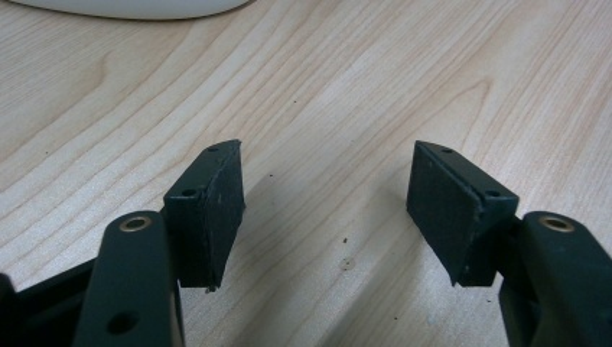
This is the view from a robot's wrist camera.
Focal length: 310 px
**Question:** What is the true 3D distance from the point at (201, 175) to the point at (217, 13)?
**Answer:** 11.3 cm

**Question:** Which is farther out, the point at (409, 175) or the point at (201, 175)?
**Answer:** the point at (409, 175)

**Question:** how far away is the point at (298, 61) from the camera in this shot
**Answer:** 13.4 cm

**Question:** Compared with the point at (217, 13), is the point at (211, 246) closer to the camera?
**Answer:** yes

**Question:** Guess how far the point at (106, 36) is from the lens.
**Answer:** 13.9 cm

**Question:** What's the distance to the point at (557, 20) from the camera position?
**Answer:** 14.9 cm

